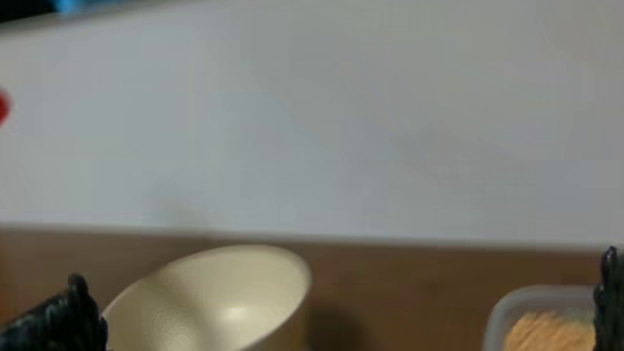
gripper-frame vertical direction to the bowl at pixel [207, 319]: down
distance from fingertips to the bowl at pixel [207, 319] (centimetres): 41
